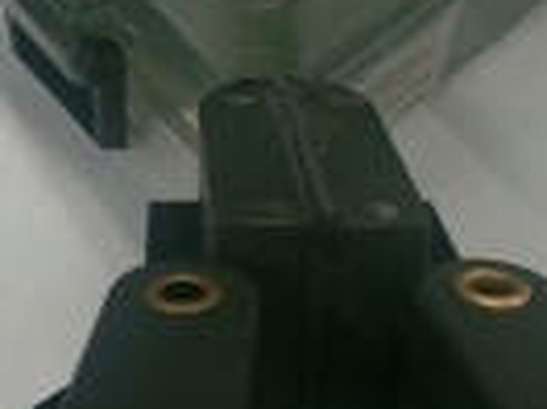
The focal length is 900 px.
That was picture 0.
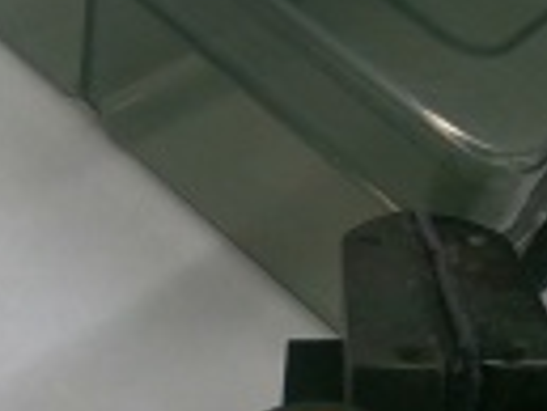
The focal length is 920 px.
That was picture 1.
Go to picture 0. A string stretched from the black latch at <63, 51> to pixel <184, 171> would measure 0.029 metres.
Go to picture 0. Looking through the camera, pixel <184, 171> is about 0.144 metres away.
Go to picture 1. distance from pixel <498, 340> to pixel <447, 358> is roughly 0.005 metres
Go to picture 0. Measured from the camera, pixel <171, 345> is 0.067 metres away.
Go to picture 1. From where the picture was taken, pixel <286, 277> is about 0.136 metres away.
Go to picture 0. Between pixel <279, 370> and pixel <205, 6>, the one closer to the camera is pixel <279, 370>.
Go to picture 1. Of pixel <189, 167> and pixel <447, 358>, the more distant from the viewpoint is pixel <189, 167>.
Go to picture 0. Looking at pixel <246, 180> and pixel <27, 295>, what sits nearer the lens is pixel <246, 180>.
